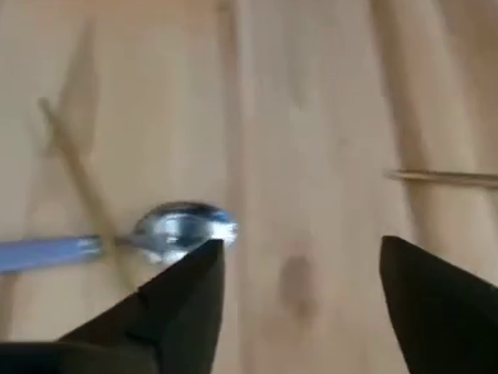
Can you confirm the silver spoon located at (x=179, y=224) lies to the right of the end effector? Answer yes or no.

no

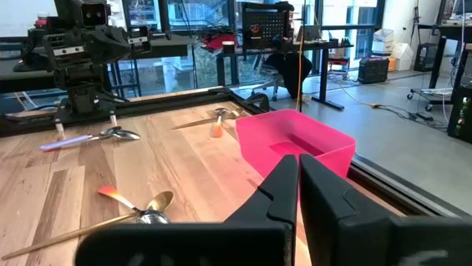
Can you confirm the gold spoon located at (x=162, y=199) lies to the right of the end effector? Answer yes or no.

no

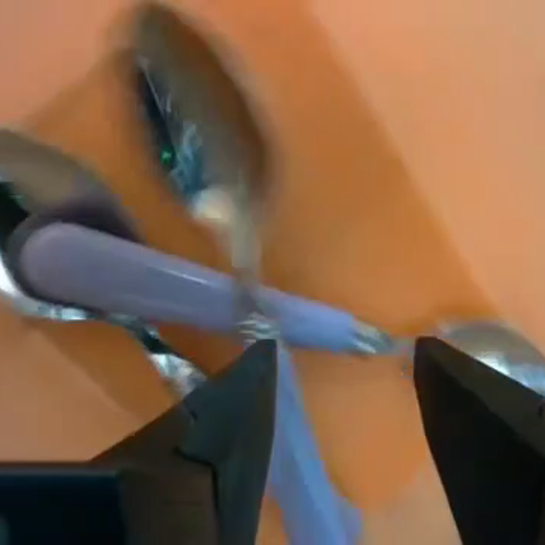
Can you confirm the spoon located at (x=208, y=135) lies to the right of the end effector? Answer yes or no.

no

